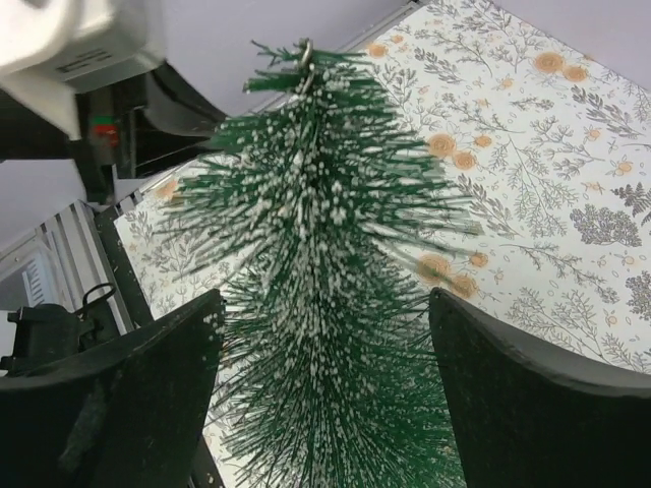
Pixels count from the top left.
Give me the range from the camera to the point at (622, 332).
15.9 inches.
Give me the range from the camera to the point at (90, 471).
2.7 inches.
Give me the range from the camera to the point at (546, 411).
2.6 inches.
Give me the range from the camera to the point at (222, 26).
23.6 inches.
Give me the range from the camera to the point at (66, 16).
4.3 inches.
